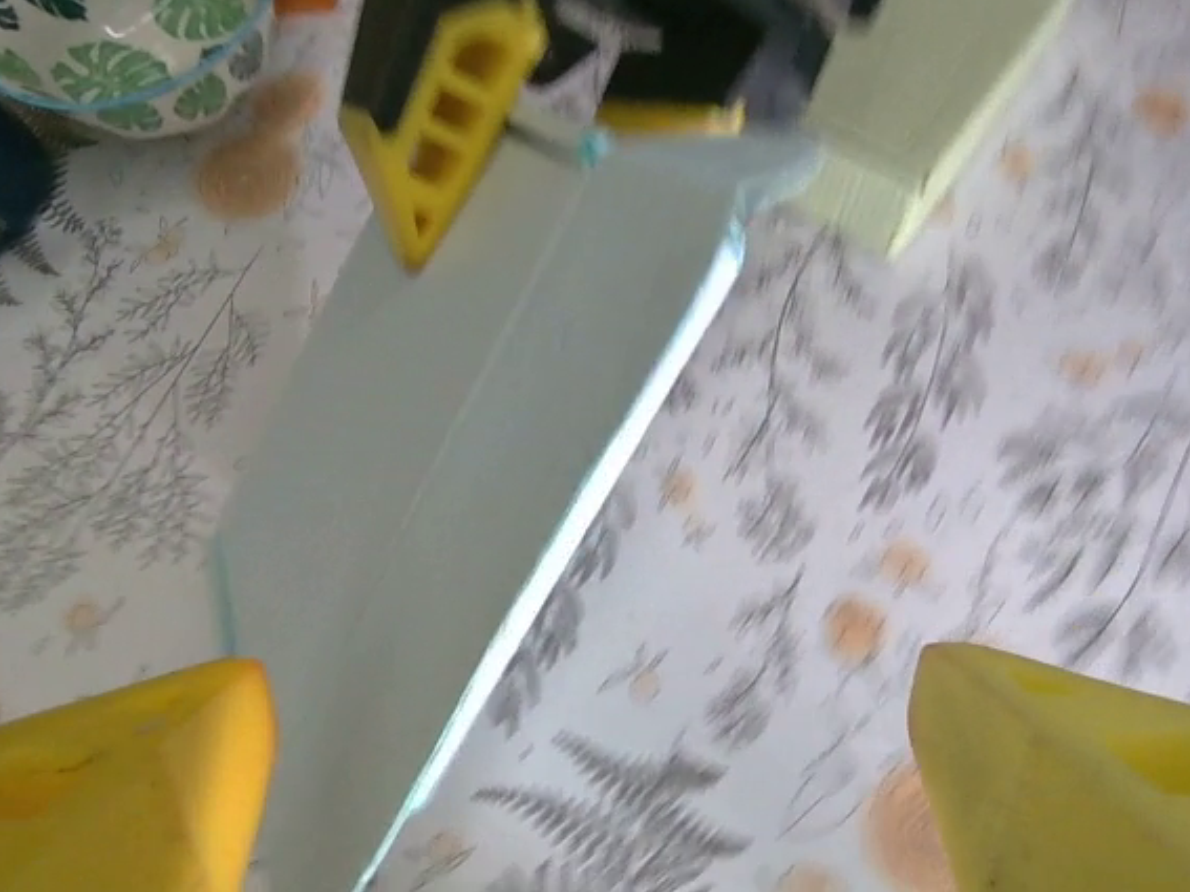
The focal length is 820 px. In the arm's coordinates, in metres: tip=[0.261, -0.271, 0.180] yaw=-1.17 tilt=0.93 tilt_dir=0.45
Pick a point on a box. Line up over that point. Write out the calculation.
Box: at (464, 437)
Going straight down, the gripper lands at: (628, 767)
Gap right in the image ≈ -0.025 m
Gap up in the image ≈ 0.050 m
Image right, in the arm's axes = (cos(yaw), sin(yaw)) = (cos(-1.17), sin(-1.17)) = (0.390, -0.921)
Image up, in the arm's axes = (-sin(yaw), cos(yaw)) = (0.921, 0.390)
Move = gap right * image right + gap up * image up = -0.025 * (0.390, -0.921) + 0.050 * (0.921, 0.390) = (0.036, 0.043) m
Target = tip + move = (0.261, -0.271) + (0.036, 0.043) = (0.297, -0.228) m
Length of the move = sqrt(0.036^2 + 0.043^2) = 0.056 m
Lined up before the move (within 0.02 m)? 0.056 >= 0.02, so no
